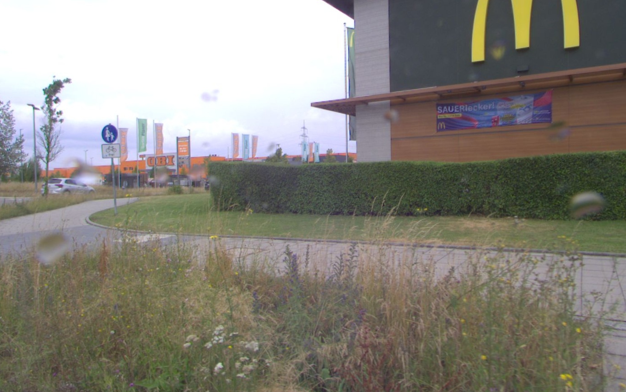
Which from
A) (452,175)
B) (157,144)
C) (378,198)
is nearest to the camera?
(452,175)

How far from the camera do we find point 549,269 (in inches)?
221

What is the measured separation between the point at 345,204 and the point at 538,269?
717 centimetres

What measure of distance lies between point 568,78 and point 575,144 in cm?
206

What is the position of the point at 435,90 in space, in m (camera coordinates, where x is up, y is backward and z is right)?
(3.64, -15.97, 4.45)

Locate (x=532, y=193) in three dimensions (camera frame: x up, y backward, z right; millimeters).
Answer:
(41, -9854, 4879)

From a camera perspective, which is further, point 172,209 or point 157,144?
point 157,144

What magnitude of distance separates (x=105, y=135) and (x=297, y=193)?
6655 millimetres

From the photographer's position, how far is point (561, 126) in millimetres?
14728

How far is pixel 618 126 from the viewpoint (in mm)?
13874

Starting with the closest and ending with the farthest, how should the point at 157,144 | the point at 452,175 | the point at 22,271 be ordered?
1. the point at 22,271
2. the point at 452,175
3. the point at 157,144

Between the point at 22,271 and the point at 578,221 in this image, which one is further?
the point at 578,221

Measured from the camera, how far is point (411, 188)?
446 inches

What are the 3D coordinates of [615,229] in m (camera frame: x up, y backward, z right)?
(-0.60, -8.16, 5.58)

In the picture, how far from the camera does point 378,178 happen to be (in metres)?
11.8

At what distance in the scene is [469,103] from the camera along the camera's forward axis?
16.3m

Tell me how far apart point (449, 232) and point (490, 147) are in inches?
341

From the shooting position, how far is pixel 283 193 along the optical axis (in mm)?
13763

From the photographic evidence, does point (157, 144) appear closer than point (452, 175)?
No

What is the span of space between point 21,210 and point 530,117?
61.2 ft

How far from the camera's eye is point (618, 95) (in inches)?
544

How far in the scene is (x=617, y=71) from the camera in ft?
43.8

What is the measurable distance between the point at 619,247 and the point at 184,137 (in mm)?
60118
